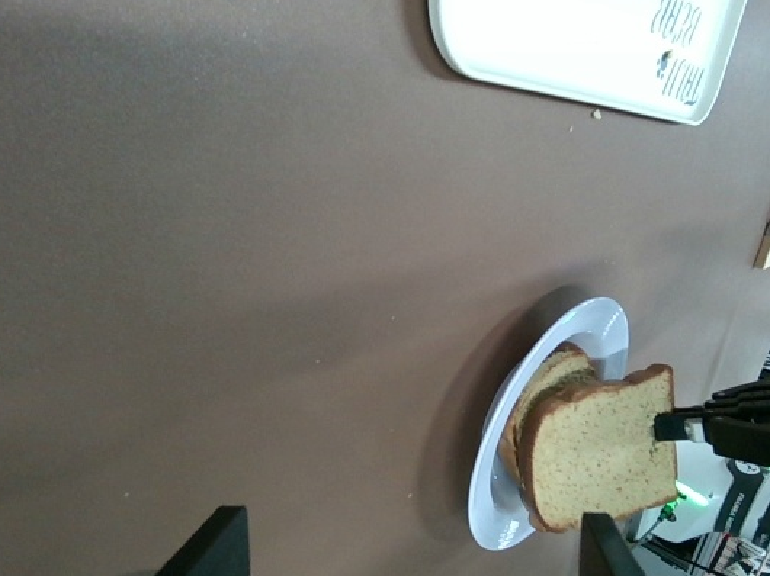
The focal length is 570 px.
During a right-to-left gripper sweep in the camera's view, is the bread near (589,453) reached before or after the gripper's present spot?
before

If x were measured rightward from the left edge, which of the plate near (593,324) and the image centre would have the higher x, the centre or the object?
the object

